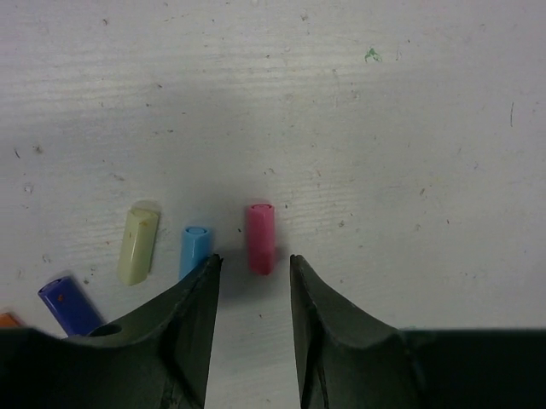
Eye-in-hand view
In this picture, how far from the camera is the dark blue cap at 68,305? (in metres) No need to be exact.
0.14

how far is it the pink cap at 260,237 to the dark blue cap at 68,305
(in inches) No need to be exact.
3

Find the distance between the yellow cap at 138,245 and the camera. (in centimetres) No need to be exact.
14

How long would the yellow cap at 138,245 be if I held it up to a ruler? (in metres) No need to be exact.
0.03

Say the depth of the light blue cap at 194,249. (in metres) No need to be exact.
0.14

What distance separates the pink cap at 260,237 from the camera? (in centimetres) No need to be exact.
15

